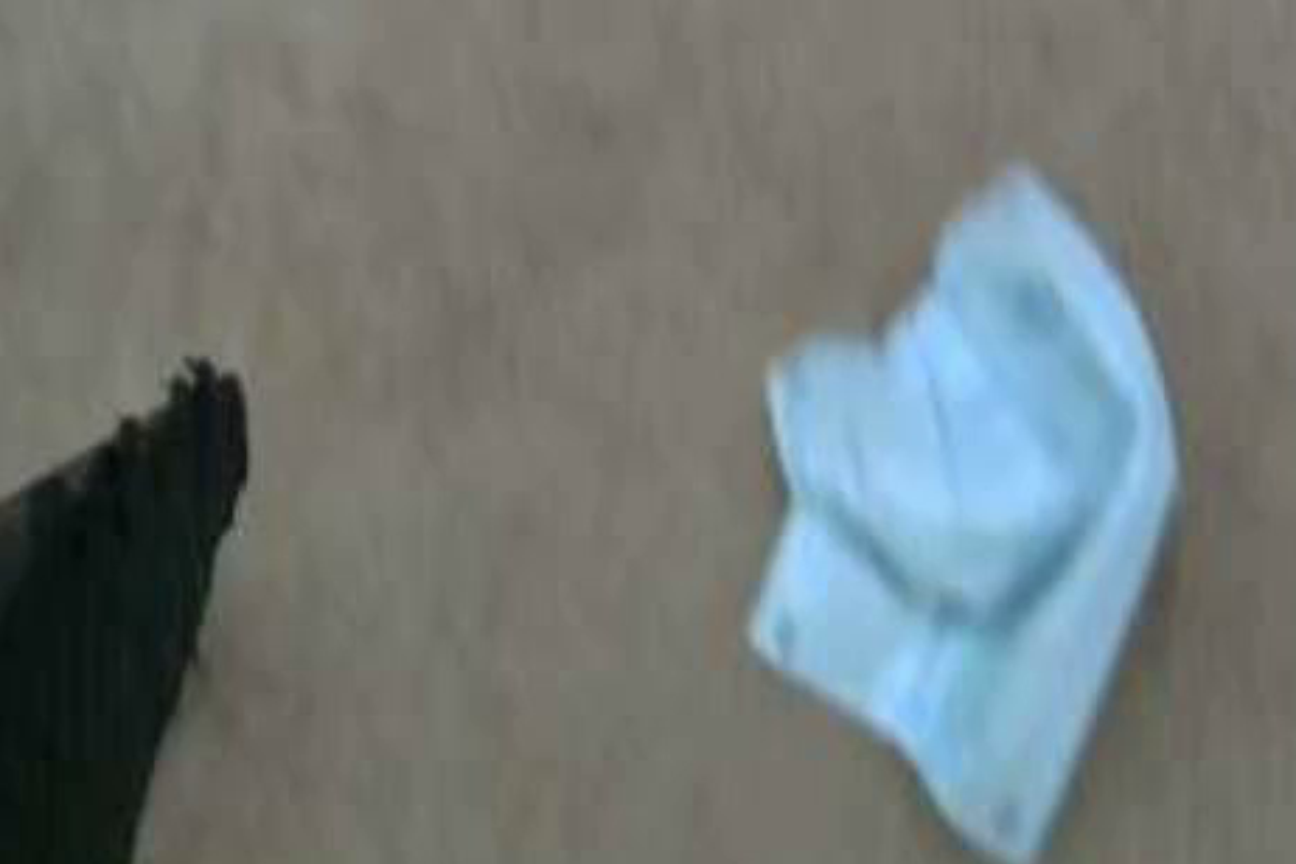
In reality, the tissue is 10.3 centimeters wide.
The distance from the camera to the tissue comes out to 33.9 centimeters.
